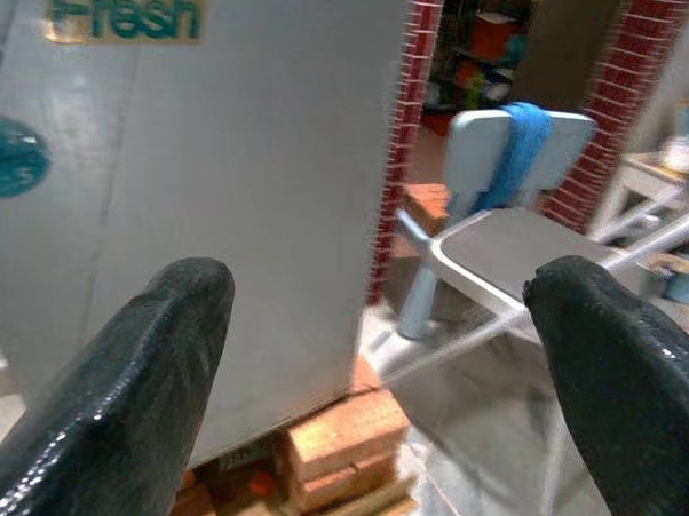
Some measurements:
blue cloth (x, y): (517, 147)
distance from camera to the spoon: Spoon not visible.
